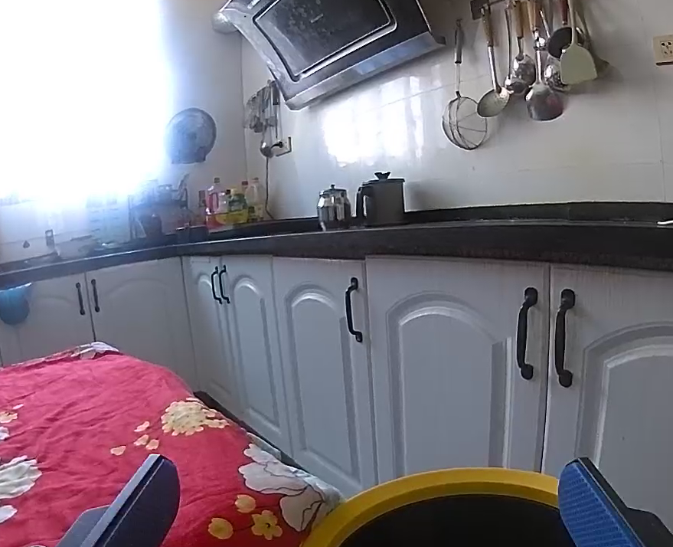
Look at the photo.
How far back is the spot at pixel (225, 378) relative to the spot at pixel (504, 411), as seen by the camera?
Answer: 1.025 m.
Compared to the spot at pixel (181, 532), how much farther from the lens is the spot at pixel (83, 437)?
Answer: 0.155 m.
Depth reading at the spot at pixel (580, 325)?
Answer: 0.528 m.
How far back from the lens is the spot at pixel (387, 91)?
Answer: 1.587 m.
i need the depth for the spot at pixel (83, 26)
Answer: 2.071 m.
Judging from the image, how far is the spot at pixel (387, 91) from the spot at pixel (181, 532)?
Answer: 1.576 m.
